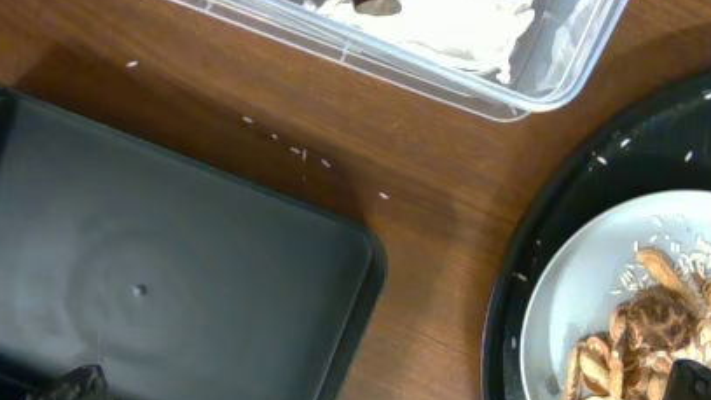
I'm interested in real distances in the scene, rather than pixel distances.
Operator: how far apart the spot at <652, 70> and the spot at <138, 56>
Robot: 12.3 inches
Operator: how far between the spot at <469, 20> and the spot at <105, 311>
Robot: 11.1 inches
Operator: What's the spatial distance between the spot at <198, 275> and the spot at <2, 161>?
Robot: 5.4 inches
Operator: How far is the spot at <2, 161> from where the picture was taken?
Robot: 14.2 inches
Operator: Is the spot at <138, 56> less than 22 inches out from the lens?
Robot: Yes
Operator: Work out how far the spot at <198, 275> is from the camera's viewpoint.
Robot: 14.0 inches
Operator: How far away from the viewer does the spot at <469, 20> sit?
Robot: 12.6 inches
